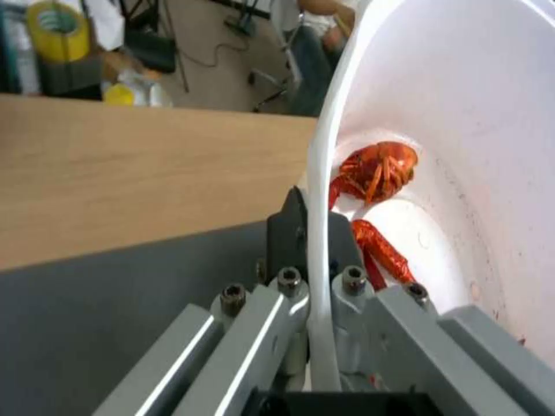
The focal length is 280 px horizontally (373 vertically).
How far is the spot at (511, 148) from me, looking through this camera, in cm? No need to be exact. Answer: Maybe 20 centimeters.
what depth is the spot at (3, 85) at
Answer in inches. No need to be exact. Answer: Its depth is about 27 inches.
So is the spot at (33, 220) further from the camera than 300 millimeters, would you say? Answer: Yes.
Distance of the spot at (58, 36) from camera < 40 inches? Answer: Yes.
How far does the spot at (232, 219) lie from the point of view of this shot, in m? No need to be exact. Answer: The depth is 0.59 meters.
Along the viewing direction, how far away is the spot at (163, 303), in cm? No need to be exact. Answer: The depth is 45 centimeters.
